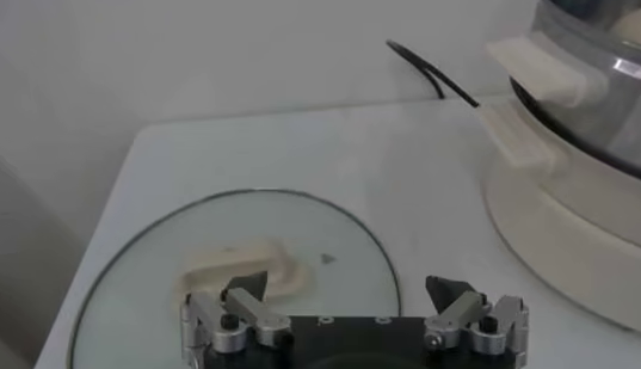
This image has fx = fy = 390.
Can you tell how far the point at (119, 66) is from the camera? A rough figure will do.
Around 52 cm.

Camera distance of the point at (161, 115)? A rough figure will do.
Estimated at 57 cm.

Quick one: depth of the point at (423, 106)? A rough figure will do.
59 cm from the camera.

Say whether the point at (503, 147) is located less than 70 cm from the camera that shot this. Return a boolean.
true

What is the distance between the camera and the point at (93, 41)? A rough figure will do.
49 cm.

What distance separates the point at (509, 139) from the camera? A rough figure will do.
Looks like 31 cm.

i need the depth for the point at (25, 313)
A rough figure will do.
Estimated at 80 cm.

